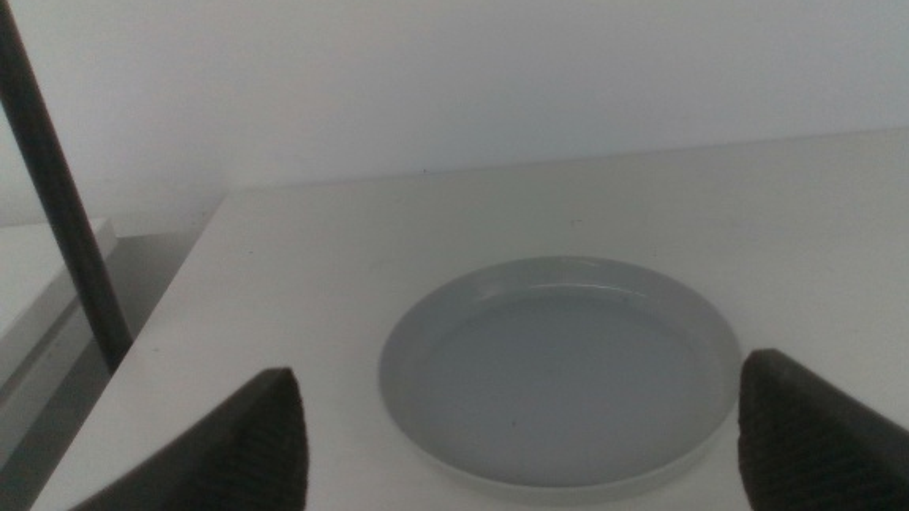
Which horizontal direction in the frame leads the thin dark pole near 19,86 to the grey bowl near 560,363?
Right
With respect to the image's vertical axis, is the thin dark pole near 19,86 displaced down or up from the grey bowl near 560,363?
Up
